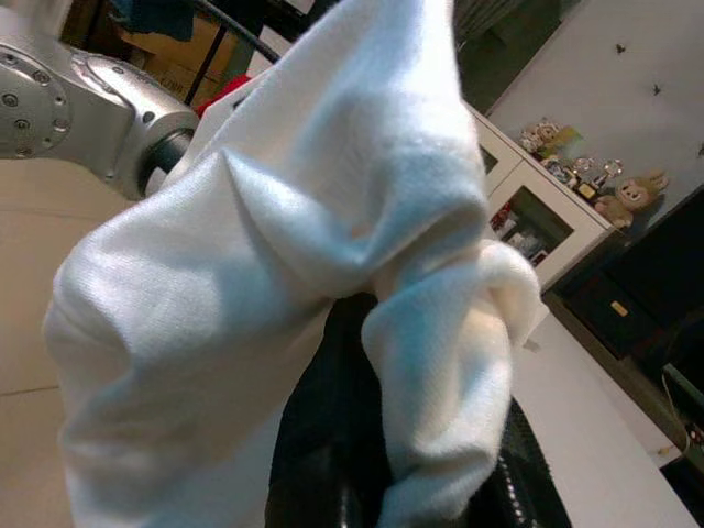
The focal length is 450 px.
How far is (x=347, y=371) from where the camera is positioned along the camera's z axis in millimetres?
65

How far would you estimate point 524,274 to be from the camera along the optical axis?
65 millimetres

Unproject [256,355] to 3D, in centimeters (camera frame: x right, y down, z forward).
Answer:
(-1.9, 1.9, 9.1)

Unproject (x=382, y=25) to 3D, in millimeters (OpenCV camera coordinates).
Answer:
(5, -35, 66)

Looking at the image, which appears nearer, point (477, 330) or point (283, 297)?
point (477, 330)

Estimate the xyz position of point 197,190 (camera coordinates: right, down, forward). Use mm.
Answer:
(-29, -13, 84)

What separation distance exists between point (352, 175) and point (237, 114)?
3.7 centimetres

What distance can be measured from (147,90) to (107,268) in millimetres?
208

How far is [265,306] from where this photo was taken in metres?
0.083

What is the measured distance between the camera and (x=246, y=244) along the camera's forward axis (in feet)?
0.267

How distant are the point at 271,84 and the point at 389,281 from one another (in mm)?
47

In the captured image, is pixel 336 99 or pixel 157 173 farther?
pixel 157 173

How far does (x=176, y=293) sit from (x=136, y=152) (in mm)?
205

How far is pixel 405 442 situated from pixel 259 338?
0.040 m

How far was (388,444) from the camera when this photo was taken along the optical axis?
59mm

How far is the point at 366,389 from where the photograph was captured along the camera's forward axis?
0.063 m

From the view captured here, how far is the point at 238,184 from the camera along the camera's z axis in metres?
0.081

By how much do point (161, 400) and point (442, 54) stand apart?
0.084m

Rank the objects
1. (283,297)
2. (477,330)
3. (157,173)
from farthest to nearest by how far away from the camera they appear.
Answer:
1. (157,173)
2. (283,297)
3. (477,330)

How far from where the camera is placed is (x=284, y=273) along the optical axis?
0.081 m

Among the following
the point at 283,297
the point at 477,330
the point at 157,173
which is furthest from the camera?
the point at 157,173

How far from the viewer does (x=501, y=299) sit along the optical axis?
6.3 centimetres

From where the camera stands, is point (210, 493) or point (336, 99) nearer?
point (336, 99)
